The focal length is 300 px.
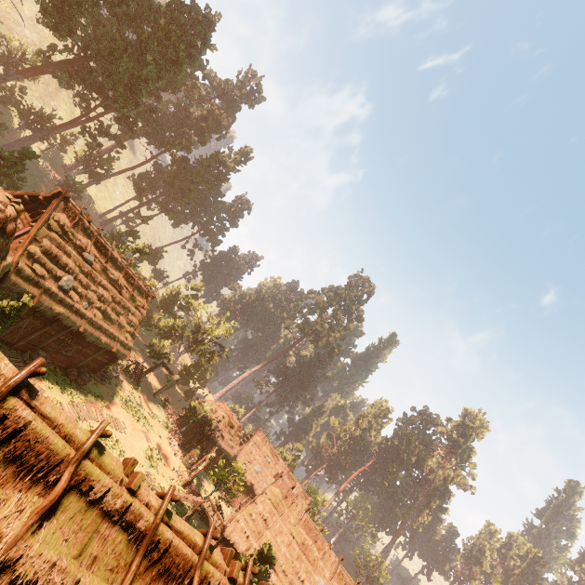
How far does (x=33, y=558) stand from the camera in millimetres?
4621

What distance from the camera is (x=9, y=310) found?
15694 mm

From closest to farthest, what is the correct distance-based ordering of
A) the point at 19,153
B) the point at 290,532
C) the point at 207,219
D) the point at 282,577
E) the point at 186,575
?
1. the point at 186,575
2. the point at 282,577
3. the point at 290,532
4. the point at 19,153
5. the point at 207,219

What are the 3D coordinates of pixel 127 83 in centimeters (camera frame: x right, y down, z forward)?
(-1937, -2461, 3478)

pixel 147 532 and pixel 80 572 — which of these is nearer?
pixel 80 572

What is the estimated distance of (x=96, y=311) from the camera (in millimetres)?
21337

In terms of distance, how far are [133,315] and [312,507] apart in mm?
41534

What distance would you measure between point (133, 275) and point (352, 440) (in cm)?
6934

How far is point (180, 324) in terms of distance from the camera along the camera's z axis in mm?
46340

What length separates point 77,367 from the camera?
2318 cm

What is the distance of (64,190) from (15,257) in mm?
5059

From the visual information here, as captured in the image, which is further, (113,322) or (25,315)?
(113,322)

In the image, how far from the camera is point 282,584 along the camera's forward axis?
20.0m

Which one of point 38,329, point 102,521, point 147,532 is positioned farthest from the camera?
point 38,329

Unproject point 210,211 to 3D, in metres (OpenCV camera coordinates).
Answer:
(-18.83, -18.62, 68.17)

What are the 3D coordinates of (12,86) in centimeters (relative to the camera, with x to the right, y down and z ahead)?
(-3480, -2556, 3678)

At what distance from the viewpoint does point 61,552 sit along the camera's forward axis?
16.4 ft

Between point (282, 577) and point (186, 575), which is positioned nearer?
point (186, 575)

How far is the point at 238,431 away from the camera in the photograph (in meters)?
40.0

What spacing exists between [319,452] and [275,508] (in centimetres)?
5766

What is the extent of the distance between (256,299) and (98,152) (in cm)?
4488

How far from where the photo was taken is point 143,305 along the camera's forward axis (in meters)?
27.2

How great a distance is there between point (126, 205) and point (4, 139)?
120ft
